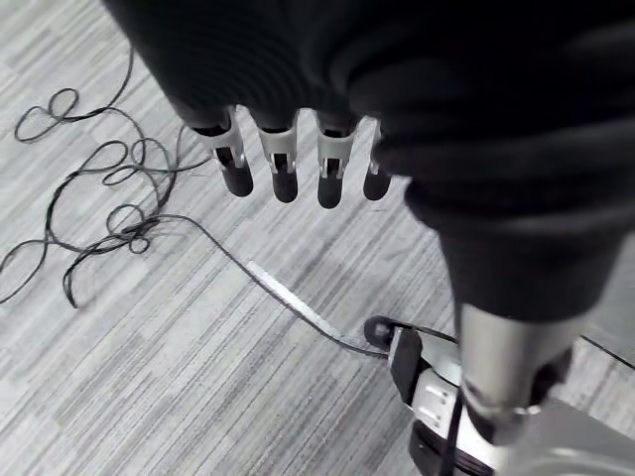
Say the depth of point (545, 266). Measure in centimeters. 9.2
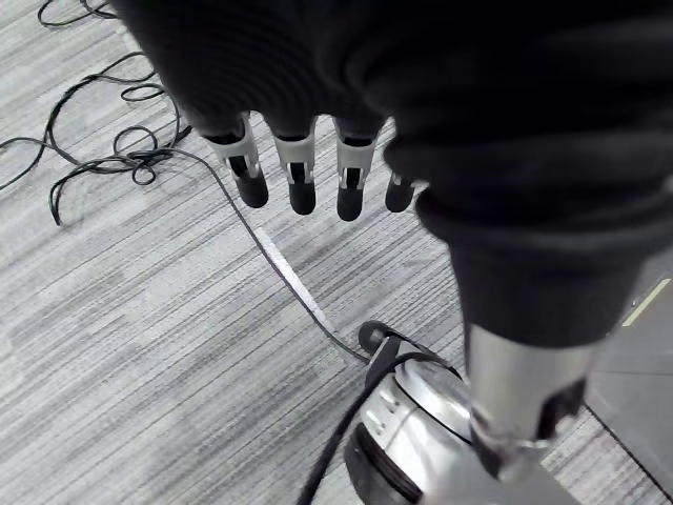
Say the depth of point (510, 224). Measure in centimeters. 6.6
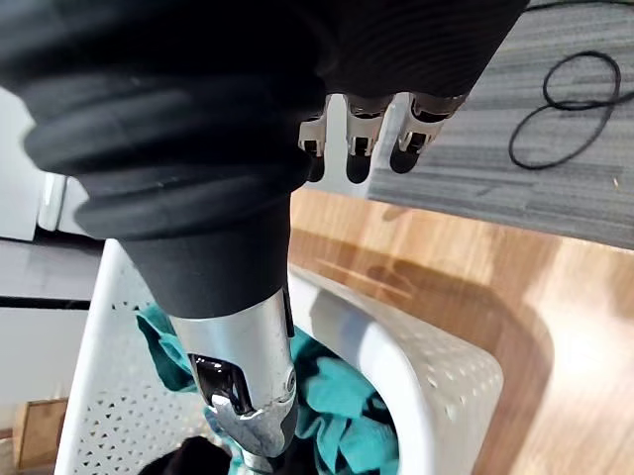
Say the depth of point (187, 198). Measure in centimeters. 5.0
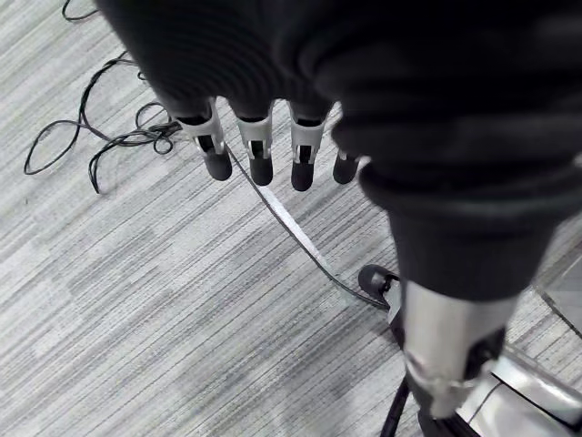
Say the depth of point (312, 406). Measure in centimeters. 49.9
